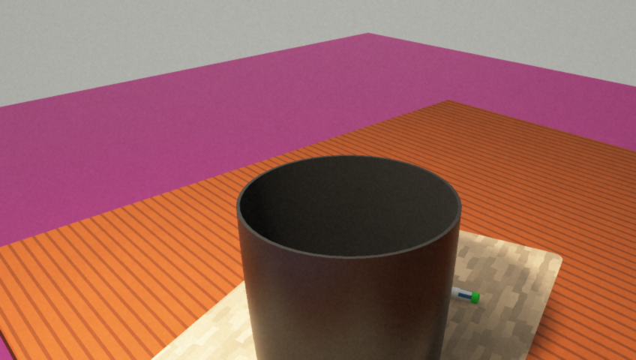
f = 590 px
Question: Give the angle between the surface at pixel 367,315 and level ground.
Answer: Around 88°.

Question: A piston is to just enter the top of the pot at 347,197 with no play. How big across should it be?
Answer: Around 220 mm.

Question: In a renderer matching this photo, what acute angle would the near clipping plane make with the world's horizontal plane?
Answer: Around 65°.

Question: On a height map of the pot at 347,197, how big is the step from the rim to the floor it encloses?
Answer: Around 181 mm.

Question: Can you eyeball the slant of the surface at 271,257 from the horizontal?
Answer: Around 89°.

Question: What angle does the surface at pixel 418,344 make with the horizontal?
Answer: Around 87°.

